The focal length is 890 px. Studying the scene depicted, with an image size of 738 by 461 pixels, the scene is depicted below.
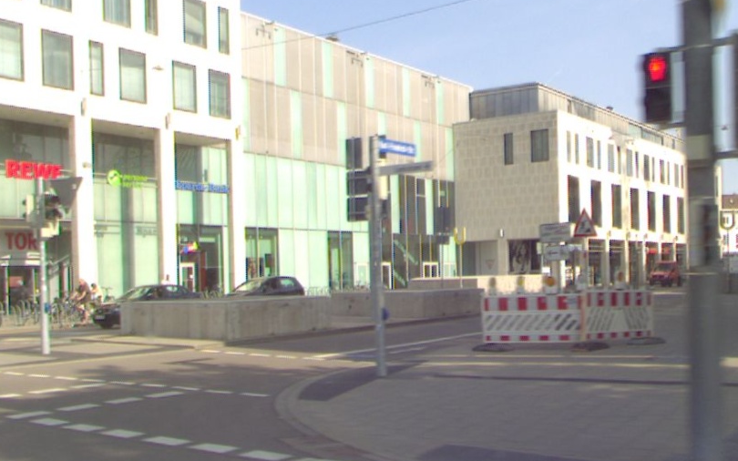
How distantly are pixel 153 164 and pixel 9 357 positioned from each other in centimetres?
3387

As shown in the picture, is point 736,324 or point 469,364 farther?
point 736,324

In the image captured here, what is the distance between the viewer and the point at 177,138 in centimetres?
5128

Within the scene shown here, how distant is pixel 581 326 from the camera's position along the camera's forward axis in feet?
53.9

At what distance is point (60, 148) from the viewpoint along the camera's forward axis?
4633 cm

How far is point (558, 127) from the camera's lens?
7231 cm

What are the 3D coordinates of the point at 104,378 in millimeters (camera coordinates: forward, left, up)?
(14538, 4226, -2286)

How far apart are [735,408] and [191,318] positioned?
14.6 meters

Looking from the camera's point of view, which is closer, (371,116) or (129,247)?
(129,247)

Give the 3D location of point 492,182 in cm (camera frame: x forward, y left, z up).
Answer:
(7554, -1052, 391)

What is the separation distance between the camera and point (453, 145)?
77.9 meters

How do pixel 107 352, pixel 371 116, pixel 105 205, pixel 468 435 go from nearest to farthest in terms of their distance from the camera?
pixel 468 435, pixel 107 352, pixel 105 205, pixel 371 116

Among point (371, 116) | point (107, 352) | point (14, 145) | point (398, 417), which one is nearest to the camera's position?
point (398, 417)

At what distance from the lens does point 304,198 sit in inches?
2420

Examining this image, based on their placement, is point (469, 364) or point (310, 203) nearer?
point (469, 364)

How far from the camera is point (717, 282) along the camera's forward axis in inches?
264

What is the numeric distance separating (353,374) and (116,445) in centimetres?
597

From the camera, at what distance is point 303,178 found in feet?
202

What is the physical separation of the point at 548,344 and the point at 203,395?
831 centimetres

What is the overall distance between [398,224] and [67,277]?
93.5ft

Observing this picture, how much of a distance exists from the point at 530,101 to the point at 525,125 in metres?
4.00

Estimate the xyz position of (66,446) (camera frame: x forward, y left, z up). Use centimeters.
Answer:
(873, 291, -201)

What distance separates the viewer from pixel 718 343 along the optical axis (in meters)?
6.70
